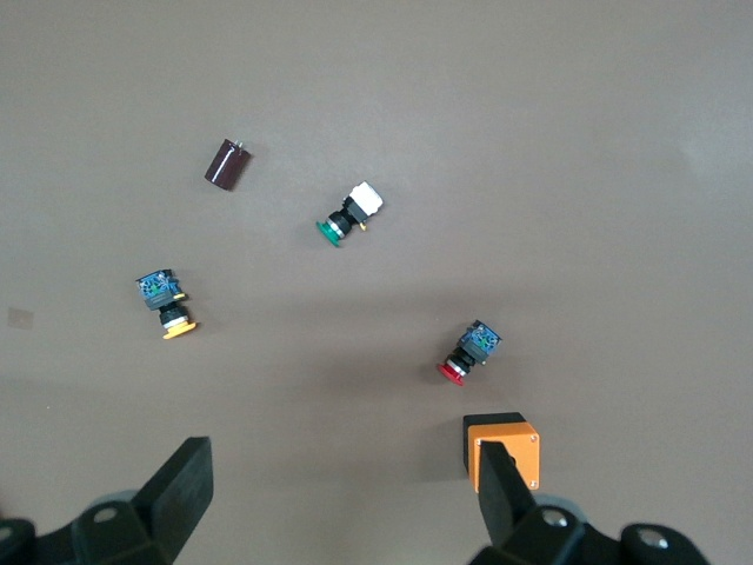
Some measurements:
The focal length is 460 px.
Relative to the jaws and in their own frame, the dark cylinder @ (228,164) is 15.6 centimeters left, 15.4 centimeters up and 37.0 centimeters forward.
